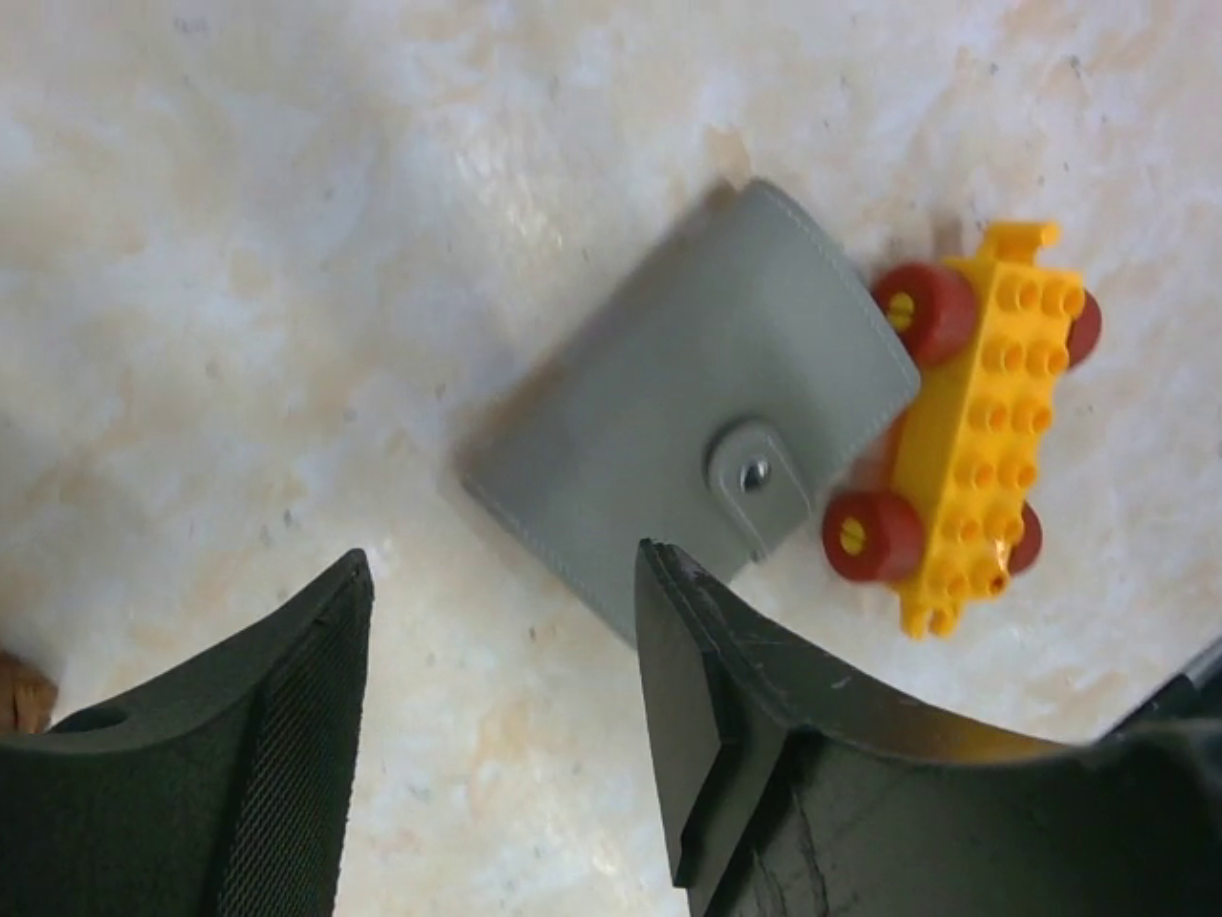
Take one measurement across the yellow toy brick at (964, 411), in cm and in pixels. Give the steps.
Actual size: about 11.9 cm
Edges: (916, 637), (1004, 224)
Size in the image = sqrt((1004 - 916)^2 + (637 - 224)^2) = 422 px
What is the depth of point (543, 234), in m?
0.196
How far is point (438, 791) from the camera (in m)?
0.228
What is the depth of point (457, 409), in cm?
20.1
